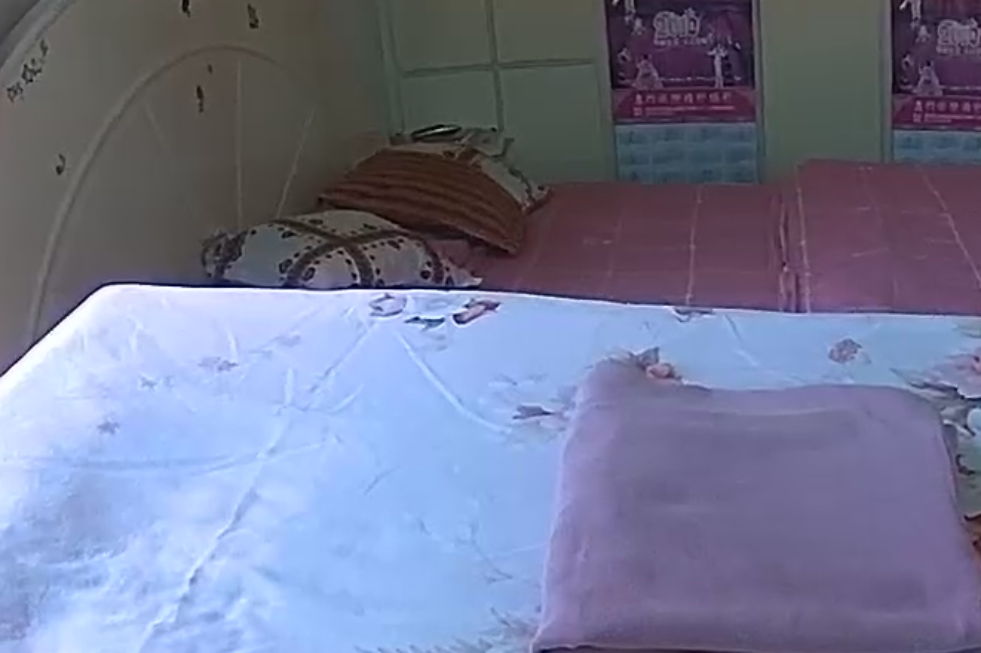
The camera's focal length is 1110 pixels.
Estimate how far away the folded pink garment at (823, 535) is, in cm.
63.1
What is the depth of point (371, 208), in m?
2.02
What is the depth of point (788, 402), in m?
0.72
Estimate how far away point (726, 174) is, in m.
2.86
